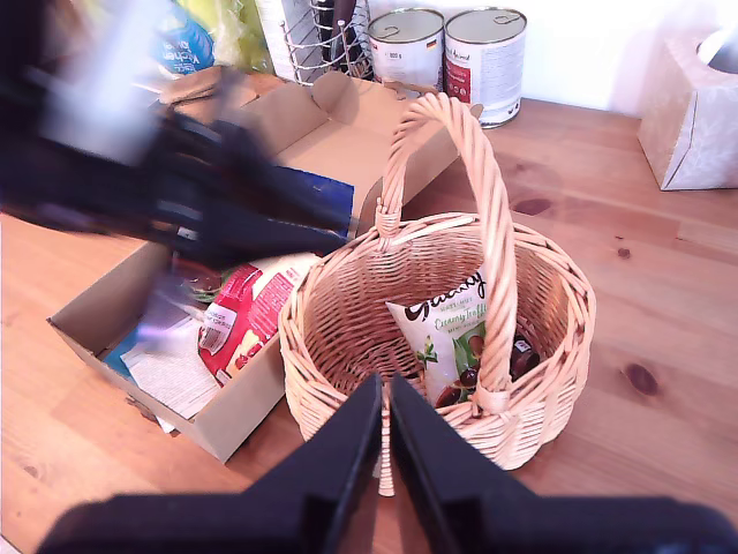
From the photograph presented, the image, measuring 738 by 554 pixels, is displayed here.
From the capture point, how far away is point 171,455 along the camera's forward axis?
430 millimetres

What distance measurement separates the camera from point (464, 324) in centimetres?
39.1

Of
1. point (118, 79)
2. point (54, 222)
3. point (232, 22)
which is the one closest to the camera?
point (118, 79)

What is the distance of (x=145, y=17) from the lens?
0.630 feet

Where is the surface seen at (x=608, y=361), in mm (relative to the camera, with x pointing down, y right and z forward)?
(70, 198, 447)

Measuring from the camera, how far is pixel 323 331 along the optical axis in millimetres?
423

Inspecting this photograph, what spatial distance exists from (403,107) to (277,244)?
43.8 cm

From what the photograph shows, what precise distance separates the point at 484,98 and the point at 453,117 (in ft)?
1.493

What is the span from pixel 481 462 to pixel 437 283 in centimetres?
36.5

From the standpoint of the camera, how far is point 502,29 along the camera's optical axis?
0.641 meters

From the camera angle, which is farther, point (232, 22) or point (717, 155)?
point (232, 22)

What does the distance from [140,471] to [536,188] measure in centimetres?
49.7

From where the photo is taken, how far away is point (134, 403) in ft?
1.524

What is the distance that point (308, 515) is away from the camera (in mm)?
57

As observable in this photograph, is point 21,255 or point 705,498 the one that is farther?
point 21,255

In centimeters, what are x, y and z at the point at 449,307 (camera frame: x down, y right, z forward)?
(2.1, 5.5, 39.1)

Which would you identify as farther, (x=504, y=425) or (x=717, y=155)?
(x=717, y=155)

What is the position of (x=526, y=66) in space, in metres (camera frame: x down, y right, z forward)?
(-0.292, 0.205, 0.717)

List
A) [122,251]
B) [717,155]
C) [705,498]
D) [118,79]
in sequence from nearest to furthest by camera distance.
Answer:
[118,79] < [705,498] < [717,155] < [122,251]

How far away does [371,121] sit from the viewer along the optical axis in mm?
652

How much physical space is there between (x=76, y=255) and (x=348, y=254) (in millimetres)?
399

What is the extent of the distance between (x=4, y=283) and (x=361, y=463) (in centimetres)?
66.3

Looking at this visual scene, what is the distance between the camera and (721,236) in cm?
53.1
